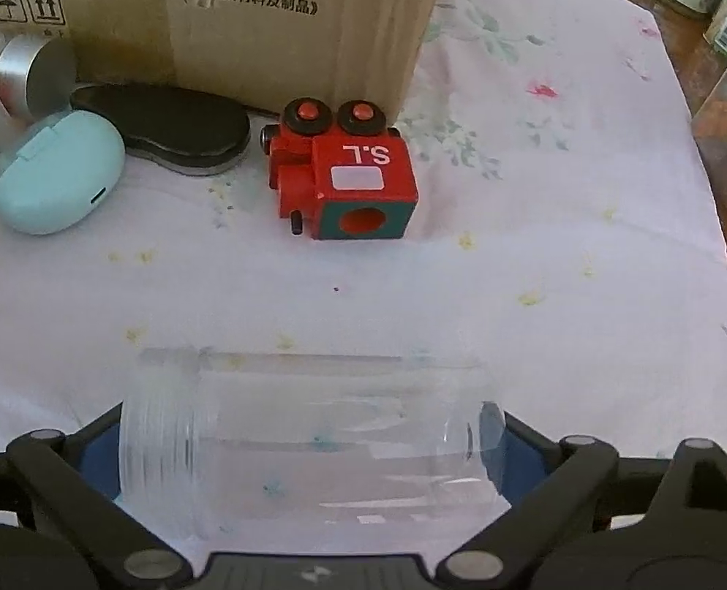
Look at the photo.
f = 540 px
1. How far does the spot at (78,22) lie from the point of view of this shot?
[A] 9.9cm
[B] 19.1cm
[B] 19.1cm
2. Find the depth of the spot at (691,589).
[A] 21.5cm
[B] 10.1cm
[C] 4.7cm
[C] 4.7cm
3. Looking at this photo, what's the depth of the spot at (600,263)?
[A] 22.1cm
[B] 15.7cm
[A] 22.1cm
